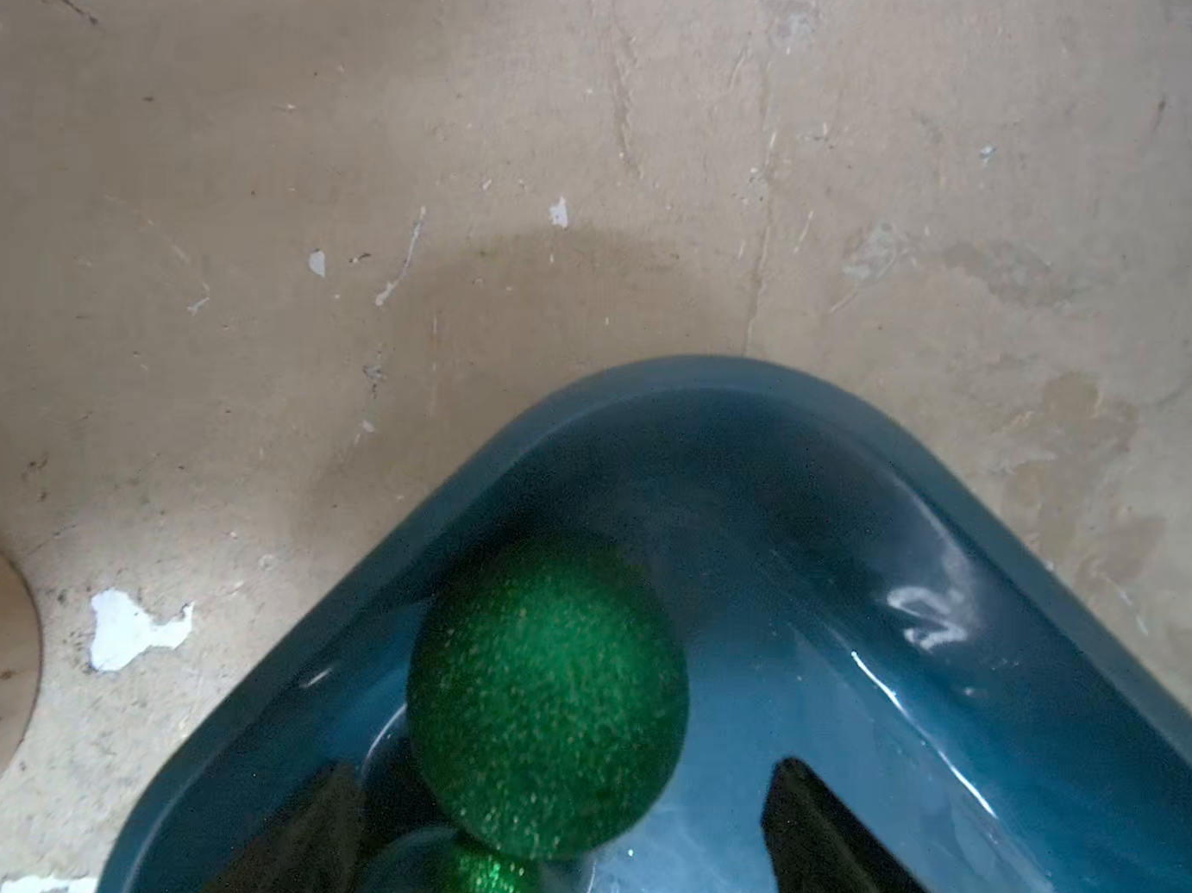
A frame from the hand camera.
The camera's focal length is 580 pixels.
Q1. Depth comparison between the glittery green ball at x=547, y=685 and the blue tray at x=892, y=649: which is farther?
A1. The blue tray.

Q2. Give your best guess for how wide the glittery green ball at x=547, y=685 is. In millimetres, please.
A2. Close to 53 millimetres.

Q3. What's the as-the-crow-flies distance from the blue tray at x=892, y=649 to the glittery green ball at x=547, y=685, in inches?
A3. Estimated: 3.6 inches.

